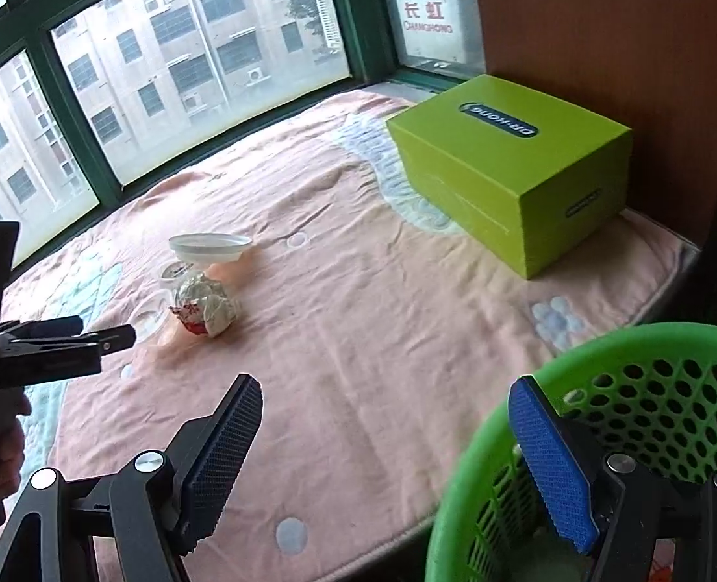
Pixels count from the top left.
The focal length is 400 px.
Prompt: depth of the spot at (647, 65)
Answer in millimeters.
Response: Around 227 millimeters.

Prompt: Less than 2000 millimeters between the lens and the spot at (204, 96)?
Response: Yes.

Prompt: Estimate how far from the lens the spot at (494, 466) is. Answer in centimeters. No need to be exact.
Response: Estimated at 19 centimeters.

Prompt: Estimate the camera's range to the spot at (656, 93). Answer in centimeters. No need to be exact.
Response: 23 centimeters from the camera.

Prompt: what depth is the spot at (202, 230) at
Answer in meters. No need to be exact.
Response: The spot at (202, 230) sits about 0.51 meters away.

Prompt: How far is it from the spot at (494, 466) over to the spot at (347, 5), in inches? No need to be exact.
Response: About 33 inches apart.

